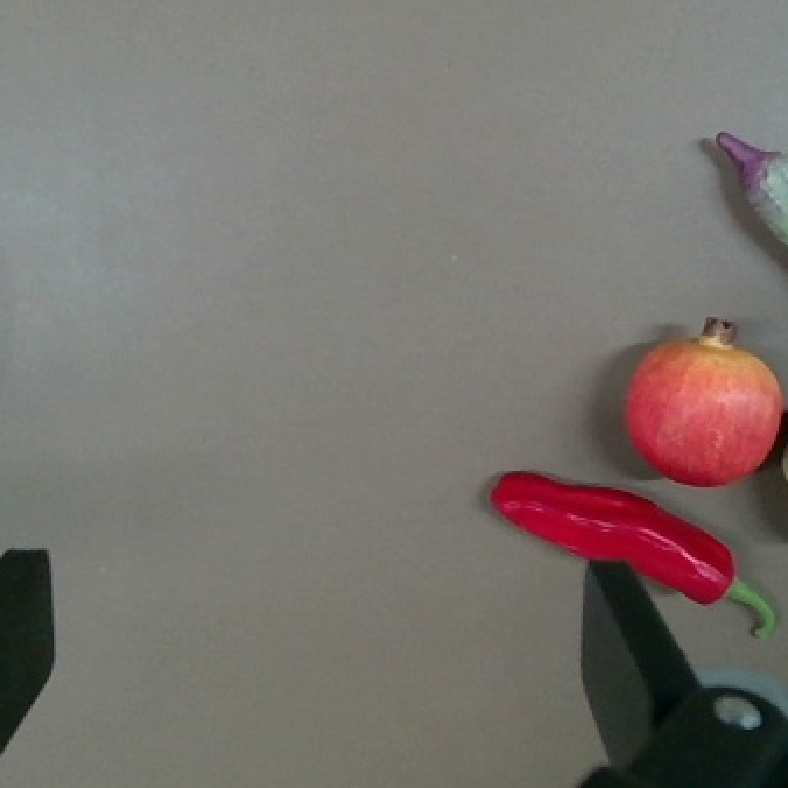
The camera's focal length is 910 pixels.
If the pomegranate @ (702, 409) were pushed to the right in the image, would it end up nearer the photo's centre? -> no
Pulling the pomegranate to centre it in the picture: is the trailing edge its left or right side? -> right
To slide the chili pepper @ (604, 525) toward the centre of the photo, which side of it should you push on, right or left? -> right
